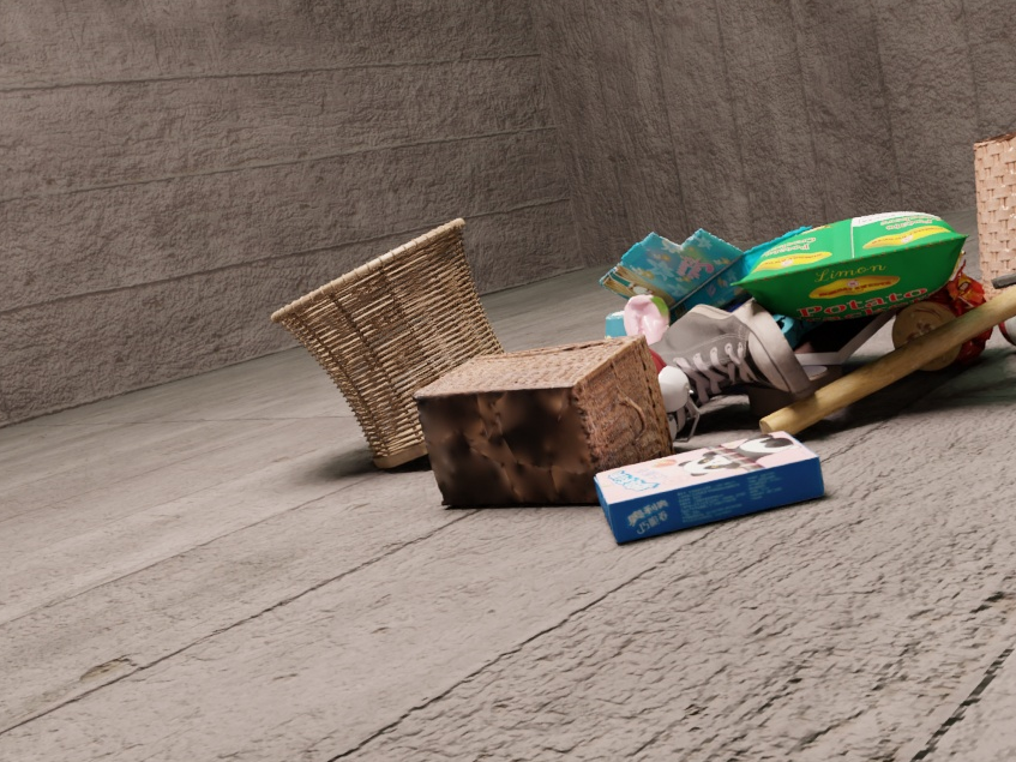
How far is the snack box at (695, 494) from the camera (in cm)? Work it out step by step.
Opposite edges: (602, 510), (819, 458)
True size ≈ 16.3 cm
Apparent size = √((819 - 602)² + (510 - 458)²) = 223 px
Focal length ≈ 1100 px
Distance = focal length · true size / apparent size = 1100 · 16.3 / 223 = 80.4 cm
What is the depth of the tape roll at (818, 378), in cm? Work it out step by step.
Opposite edges: (748, 405), (842, 370)
True size ≈ 9.8 cm
Apparent size = √((842 - 748)² + (405 - 370)²) = 100 px
Distance = focal length · true size / apparent size = 1100 · 9.8 / 100 = 107.8 cm
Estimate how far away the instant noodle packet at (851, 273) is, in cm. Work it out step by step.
Opposite edges: (739, 286), (965, 241)
True size ≈ 21.5 cm
Apparent size = √((965 - 739)² + (286 - 241)²) = 230 px
Distance = focal length · true size / apparent size = 1100 · 21.5 / 230 = 102.8 cm
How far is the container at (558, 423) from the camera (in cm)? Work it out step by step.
Opposite edges: (425, 444), (665, 413)
True size ≈ 20.7 cm
Apparent size = √((665 - 425)² + (444 - 413)²) = 242 px
Distance = focal length · true size / apparent size = 1100 · 20.7 / 242 = 94.1 cm
